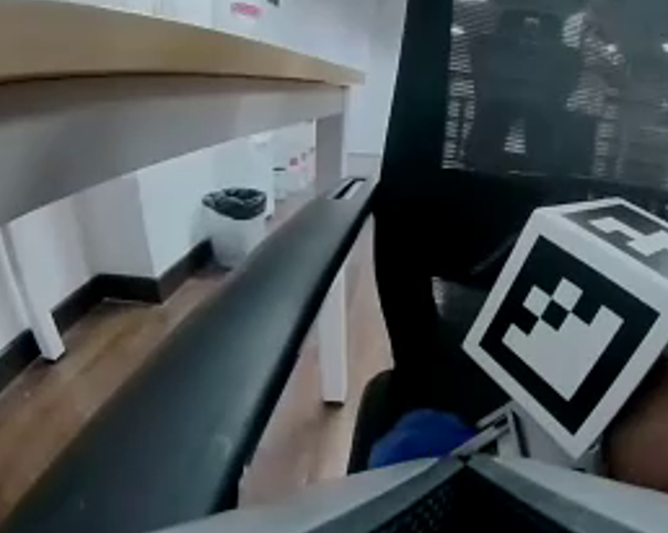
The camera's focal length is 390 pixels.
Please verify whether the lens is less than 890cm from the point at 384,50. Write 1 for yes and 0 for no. 1
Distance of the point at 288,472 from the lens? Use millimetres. 811mm.
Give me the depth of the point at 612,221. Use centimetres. 11.9cm.
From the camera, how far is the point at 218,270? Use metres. 1.680m.
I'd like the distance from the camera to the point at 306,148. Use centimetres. 298.6cm.
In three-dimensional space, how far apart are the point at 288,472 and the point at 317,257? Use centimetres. 77.9cm.
